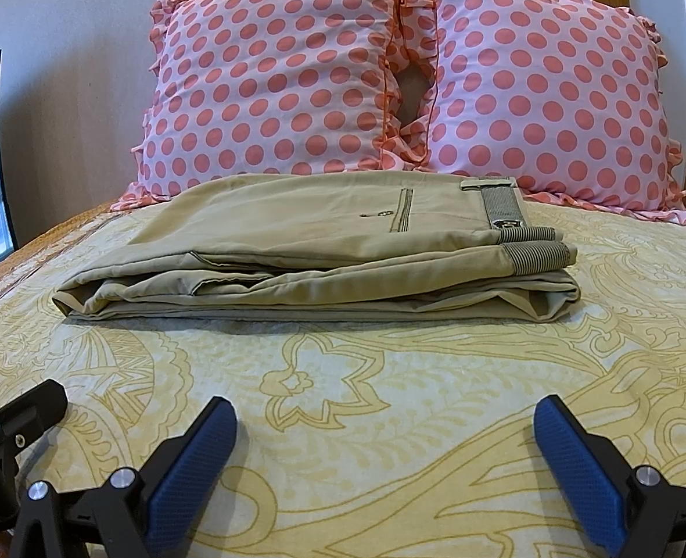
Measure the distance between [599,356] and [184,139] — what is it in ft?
1.846

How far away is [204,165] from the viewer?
485mm

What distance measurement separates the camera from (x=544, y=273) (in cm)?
15.4

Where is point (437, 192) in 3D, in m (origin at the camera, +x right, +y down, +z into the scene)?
(0.083, -0.079, 0.306)

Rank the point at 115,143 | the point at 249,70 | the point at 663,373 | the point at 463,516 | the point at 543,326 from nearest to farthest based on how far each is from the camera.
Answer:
the point at 463,516, the point at 663,373, the point at 543,326, the point at 249,70, the point at 115,143

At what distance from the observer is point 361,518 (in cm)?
8.0

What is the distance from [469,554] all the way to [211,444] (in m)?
0.076

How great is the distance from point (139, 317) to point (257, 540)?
151 millimetres

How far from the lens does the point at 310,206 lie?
0.285 m

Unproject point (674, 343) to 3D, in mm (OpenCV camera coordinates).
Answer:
(162, 29, 117)

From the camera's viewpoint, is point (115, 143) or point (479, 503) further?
point (115, 143)

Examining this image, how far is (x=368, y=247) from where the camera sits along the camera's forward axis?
0.169 m

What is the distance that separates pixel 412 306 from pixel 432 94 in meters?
0.442

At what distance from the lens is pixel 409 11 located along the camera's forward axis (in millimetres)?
443

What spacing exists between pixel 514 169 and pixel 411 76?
24.9 cm

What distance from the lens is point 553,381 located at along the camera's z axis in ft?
0.382

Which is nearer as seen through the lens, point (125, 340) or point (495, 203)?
point (125, 340)

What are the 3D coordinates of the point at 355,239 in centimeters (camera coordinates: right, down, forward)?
(0.6, -1.9, 17.3)

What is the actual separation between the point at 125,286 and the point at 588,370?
232 millimetres

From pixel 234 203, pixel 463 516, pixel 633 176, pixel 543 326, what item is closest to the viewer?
pixel 463 516

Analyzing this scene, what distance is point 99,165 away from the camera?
66.6 centimetres

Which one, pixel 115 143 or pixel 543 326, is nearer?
pixel 543 326

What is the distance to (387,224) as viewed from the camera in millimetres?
233
